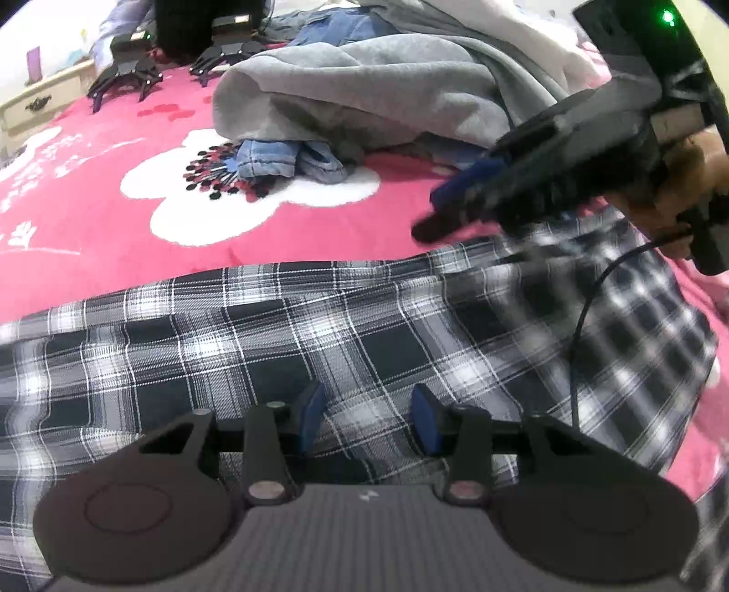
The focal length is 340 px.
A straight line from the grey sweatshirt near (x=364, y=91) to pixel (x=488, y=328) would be 7.8 in long.
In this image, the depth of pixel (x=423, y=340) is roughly 7.2 in.
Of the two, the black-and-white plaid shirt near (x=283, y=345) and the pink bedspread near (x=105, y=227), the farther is the pink bedspread.
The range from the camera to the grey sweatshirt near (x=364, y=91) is 8.9 in.
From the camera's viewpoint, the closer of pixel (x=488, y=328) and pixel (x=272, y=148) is pixel (x=488, y=328).
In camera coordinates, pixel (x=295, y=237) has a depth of 9.0 in.
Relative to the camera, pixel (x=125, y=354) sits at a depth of 5.7 in.
